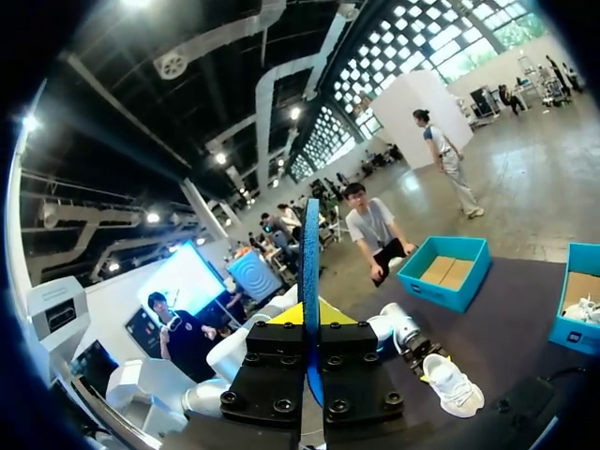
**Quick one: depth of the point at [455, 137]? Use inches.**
about 158.6 inches

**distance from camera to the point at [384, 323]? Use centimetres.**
about 66.5 centimetres

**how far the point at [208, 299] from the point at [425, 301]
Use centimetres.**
about 195.8 centimetres

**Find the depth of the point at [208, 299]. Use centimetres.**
about 178.7 centimetres

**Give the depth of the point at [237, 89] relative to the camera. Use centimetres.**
about 395.0 centimetres

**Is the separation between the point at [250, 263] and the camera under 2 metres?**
nope

